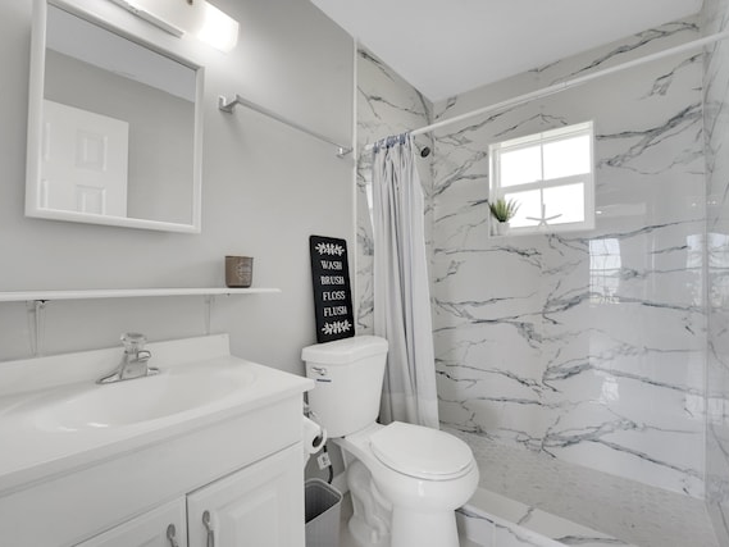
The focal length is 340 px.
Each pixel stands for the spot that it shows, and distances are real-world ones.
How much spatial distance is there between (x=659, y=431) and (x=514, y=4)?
2336 mm

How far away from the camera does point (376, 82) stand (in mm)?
2143

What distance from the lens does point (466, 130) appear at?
8.01 ft

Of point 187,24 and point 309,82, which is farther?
point 309,82

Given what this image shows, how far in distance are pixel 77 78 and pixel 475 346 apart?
2380mm

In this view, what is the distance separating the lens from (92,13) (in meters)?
1.07

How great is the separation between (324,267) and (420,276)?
516 millimetres

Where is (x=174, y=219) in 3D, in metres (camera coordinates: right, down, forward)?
(-0.66, -0.19, 1.23)

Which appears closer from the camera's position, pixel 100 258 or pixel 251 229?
pixel 100 258

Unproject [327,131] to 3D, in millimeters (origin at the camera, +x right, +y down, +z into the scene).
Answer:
(-194, -755, 1833)

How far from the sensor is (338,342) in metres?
1.68

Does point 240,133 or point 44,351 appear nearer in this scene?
point 44,351

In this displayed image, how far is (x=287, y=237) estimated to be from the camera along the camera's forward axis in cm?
162

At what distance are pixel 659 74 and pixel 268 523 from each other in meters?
2.69

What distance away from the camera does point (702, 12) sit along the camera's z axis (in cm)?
168

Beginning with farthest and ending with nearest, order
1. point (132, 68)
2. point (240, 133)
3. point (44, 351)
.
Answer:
point (240, 133)
point (132, 68)
point (44, 351)

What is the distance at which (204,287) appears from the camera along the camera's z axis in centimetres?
131

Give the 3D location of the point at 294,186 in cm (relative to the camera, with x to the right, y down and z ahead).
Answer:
(-34, -42, 166)

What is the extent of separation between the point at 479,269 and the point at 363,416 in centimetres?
134

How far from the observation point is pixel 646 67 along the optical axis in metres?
1.84

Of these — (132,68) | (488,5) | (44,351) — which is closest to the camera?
(44,351)

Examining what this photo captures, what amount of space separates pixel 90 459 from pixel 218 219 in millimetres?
913

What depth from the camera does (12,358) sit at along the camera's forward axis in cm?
93
